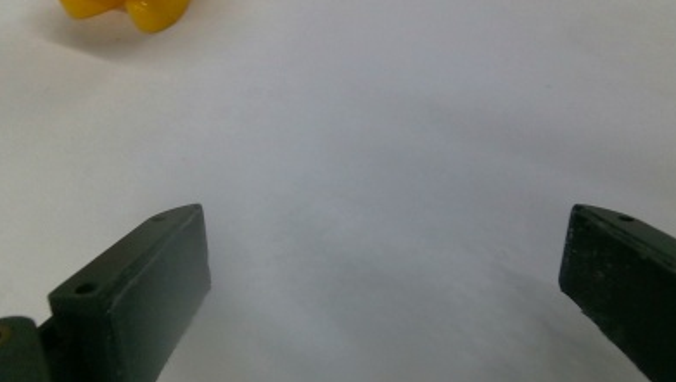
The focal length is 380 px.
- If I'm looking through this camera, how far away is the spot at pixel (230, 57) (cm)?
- Its depth is about 19.4 cm.
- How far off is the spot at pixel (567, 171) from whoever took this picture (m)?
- That's 0.130 m.
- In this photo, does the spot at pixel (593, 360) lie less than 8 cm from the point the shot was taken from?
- no
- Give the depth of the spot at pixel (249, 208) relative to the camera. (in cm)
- The spot at pixel (249, 208) sits about 14.4 cm away.
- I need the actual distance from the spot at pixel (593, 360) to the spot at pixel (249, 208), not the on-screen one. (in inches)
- approx 4.7 in
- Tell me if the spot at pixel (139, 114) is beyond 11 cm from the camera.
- yes
